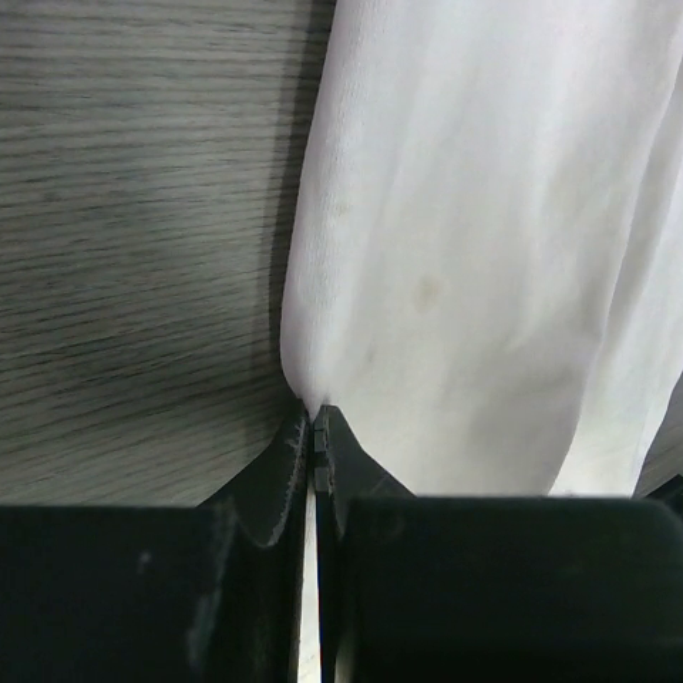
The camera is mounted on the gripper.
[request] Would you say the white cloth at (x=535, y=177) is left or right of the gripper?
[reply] Right
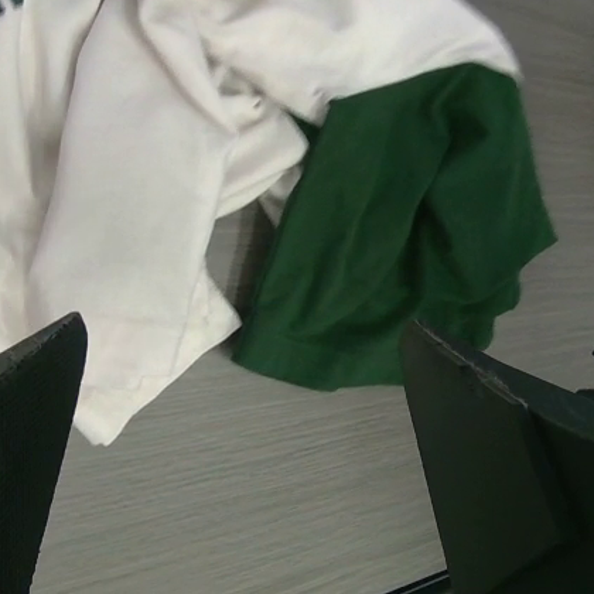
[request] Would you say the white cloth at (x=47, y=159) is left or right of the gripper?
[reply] Left
